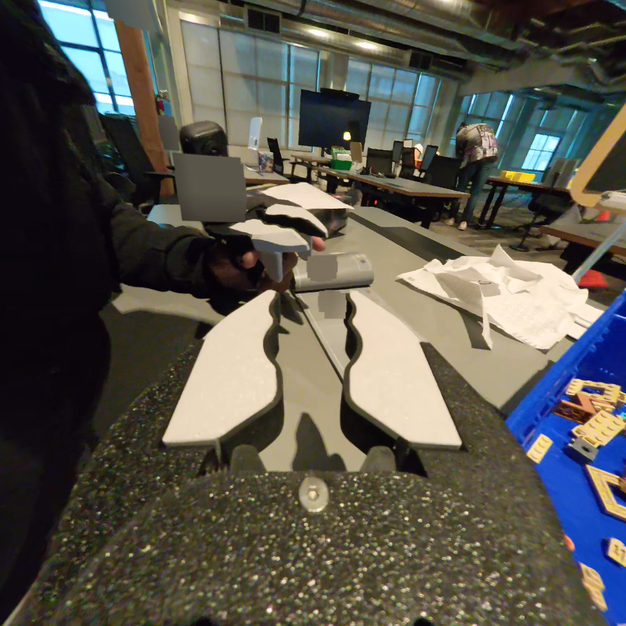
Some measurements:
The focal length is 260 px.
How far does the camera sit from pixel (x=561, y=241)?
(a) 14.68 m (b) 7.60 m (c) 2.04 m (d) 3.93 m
d

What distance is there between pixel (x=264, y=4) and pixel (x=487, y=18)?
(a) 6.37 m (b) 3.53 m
b

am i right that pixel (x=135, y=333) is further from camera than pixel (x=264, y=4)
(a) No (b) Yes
a

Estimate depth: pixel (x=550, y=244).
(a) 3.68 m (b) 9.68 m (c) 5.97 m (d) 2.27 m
a

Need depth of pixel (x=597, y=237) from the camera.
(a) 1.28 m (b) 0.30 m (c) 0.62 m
a

